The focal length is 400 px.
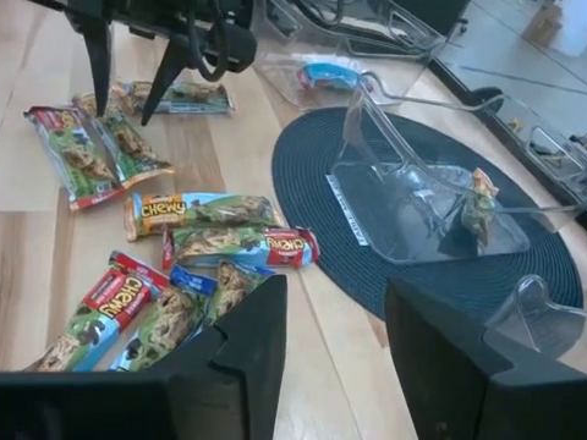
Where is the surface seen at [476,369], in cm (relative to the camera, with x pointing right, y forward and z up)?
(2.8, 6.0, -2.3)

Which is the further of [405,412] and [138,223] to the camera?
[138,223]

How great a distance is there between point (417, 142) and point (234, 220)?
33.9cm

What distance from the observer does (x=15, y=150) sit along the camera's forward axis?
1.073 ft

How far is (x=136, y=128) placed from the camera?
1.289 ft

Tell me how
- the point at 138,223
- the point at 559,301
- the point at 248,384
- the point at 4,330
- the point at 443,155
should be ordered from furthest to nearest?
the point at 443,155 > the point at 559,301 > the point at 138,223 > the point at 4,330 > the point at 248,384

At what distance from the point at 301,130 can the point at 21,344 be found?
35.5 centimetres

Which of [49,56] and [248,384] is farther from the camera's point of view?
[49,56]

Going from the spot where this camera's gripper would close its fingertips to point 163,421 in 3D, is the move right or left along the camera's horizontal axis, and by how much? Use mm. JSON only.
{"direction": "left", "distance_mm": 24}

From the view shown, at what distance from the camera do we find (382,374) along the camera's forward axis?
286 millimetres

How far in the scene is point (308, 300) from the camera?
0.31 metres

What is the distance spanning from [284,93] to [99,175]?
11.48 inches

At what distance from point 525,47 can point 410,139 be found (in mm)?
5027

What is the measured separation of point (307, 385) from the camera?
0.26 m

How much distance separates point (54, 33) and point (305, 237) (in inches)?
15.57

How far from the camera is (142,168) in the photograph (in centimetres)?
33.3

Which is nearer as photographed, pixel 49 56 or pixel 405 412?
pixel 405 412

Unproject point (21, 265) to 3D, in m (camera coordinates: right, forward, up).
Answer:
(-0.179, 0.261, -0.030)

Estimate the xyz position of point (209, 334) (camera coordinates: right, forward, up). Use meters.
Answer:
(-0.015, 0.071, -0.021)

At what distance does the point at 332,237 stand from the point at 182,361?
0.31m

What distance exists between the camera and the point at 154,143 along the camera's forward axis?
1.269ft

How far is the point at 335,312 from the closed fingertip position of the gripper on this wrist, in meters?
0.21

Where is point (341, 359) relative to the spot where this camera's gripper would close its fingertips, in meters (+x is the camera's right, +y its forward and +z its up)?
(0.023, 0.177, -0.082)

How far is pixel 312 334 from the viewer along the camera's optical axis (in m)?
0.29

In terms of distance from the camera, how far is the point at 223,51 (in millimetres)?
338

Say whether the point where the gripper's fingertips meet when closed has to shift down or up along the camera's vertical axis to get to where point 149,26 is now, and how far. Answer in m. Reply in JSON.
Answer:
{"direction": "up", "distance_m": 0.179}

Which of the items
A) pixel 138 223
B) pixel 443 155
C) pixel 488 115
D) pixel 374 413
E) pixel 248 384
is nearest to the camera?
pixel 248 384
